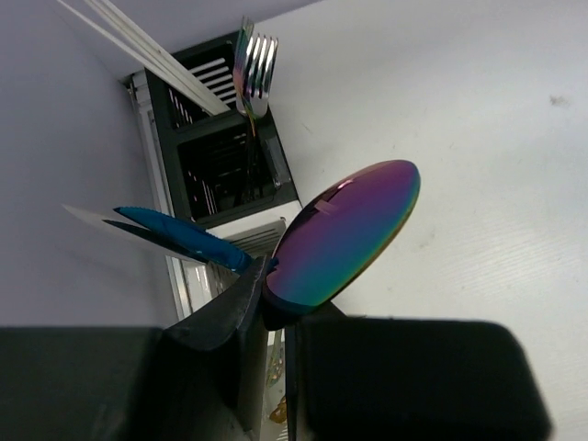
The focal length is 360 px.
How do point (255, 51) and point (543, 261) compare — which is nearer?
point (255, 51)

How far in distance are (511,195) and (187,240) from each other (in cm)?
34.9

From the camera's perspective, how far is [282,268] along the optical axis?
0.365ft

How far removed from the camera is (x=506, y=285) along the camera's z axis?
374mm

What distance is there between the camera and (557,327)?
1.169 ft

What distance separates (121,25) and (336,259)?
323mm

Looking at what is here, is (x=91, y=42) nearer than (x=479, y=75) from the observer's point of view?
No

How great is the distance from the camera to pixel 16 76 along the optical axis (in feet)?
1.035

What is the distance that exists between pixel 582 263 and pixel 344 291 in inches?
9.69

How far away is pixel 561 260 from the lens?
1.218 feet

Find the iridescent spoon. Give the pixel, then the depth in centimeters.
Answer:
[354,230], 11.0 centimeters

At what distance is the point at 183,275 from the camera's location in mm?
451

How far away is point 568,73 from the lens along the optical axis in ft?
1.381

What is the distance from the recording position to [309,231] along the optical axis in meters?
0.116

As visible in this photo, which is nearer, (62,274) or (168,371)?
(168,371)

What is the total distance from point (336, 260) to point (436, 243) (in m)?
0.325

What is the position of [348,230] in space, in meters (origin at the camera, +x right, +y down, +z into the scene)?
(0.018, 0.001, 0.111)

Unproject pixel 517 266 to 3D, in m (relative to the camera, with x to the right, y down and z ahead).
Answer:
(0.241, 0.043, 0.376)
